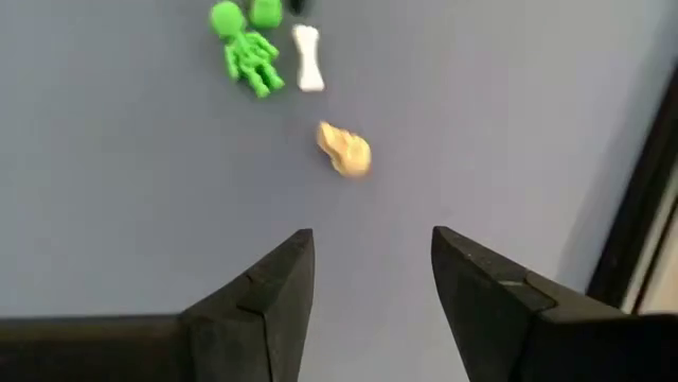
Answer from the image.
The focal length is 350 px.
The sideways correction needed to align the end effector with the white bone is two centimetres to the left.
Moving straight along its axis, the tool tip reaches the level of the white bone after five centimetres.
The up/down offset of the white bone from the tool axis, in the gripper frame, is seven centimetres up.
